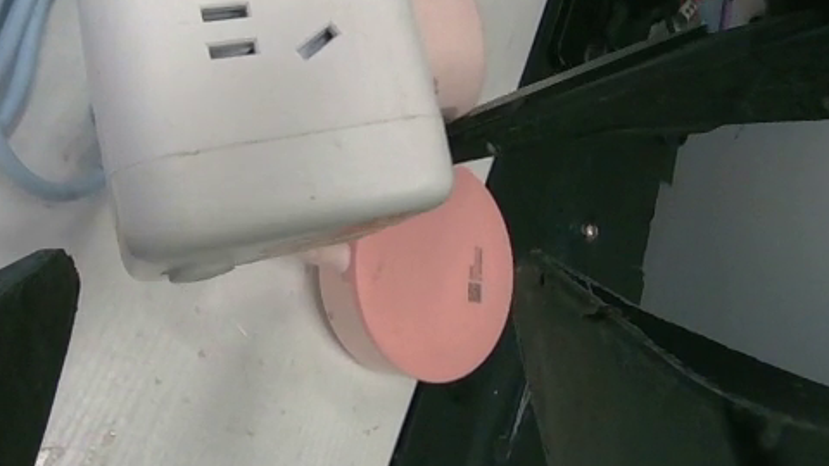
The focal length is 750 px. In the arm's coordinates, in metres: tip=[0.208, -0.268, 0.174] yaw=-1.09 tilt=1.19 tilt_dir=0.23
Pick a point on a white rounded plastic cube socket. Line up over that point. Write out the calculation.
White rounded plastic cube socket: pixel (273, 144)
Spot straight below the gripper: (291, 264)
Error right in the image ≈ -0.019 m
Error up in the image ≈ 0.015 m
Image right, in the arm's axes = (cos(yaw), sin(yaw)) = (cos(-1.09), sin(-1.09)) = (0.462, -0.887)
Image up, in the arm's axes = (-sin(yaw), cos(yaw)) = (0.887, 0.462)
Move = error right × image right + error up × image up = -0.019 × (0.462, -0.887) + 0.015 × (0.887, 0.462) = (0.005, 0.024) m
Target = tip + move = (0.208, -0.268) + (0.005, 0.024) = (0.213, -0.244) m
Length of the move = √(0.005² + 0.024²) = 0.025 m
Lined up already (within 0.02 m)? 0.025 ≥ 0.02, so no
